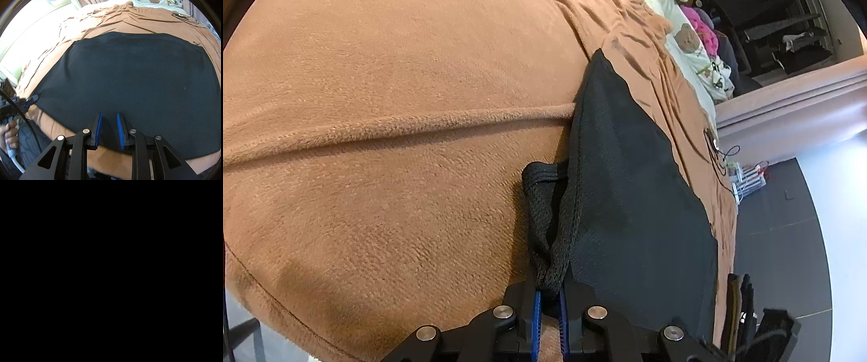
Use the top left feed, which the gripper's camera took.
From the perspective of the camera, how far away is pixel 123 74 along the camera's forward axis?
0.568 ft

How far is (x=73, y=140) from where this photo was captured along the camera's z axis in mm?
67

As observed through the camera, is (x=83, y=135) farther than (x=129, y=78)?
No

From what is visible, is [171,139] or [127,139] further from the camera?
[171,139]

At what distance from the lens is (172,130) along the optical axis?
105 millimetres

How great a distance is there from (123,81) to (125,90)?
0.067 feet

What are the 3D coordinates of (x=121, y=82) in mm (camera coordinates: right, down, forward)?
(24, -22, 166)

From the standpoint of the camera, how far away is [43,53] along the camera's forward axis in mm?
511

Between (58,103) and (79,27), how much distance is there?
2.161 ft

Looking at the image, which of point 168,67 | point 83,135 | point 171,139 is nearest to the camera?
point 83,135

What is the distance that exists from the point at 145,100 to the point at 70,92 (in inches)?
6.41

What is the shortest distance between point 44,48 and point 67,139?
87.7 centimetres

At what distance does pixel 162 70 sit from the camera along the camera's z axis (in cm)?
15.5

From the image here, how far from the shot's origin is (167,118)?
4.60 inches

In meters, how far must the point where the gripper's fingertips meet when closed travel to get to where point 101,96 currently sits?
0.049

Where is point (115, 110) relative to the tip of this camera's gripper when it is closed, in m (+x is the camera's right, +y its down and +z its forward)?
(0.010, -0.008, 0.017)

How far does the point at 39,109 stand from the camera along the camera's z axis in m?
0.202

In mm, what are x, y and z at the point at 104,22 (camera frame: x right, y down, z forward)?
(-29, -453, 408)

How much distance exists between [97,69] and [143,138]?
17.6cm

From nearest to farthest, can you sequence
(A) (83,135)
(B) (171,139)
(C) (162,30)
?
(A) (83,135) < (B) (171,139) < (C) (162,30)

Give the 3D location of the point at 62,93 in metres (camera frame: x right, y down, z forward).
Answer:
(-0.120, 0.000, 0.194)

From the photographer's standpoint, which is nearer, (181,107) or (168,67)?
(181,107)

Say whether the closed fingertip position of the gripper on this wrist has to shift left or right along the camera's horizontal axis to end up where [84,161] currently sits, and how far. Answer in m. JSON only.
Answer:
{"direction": "left", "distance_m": 0.018}

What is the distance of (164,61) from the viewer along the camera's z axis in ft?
0.539

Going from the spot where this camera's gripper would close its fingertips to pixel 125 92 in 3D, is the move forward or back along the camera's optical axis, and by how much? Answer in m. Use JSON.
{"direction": "forward", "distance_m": 0.027}

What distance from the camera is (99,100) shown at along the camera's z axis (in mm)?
159

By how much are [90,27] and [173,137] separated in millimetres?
662
